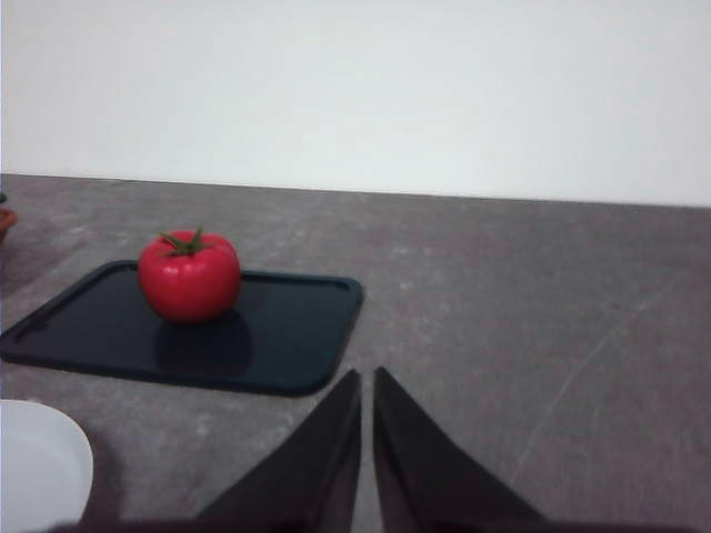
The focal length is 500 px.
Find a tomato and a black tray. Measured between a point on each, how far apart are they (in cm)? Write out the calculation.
Tomato: pixel (189, 269), depth ≈ 38.0 cm
Black tray: pixel (278, 343), depth ≈ 38.8 cm
Difference across the image ≈ 8.8 cm
Depth difference = 38.8 - 38.0 = 0.8 cm
Straight-line distance = √(difference across the image² + depth difference²) = √(8.8² + 0.8²) = 8.8 cm
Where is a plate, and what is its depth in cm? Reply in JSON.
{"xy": [48, 460], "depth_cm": 28.9}
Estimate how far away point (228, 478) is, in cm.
28.1
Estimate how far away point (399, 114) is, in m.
0.68
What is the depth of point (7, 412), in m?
0.31
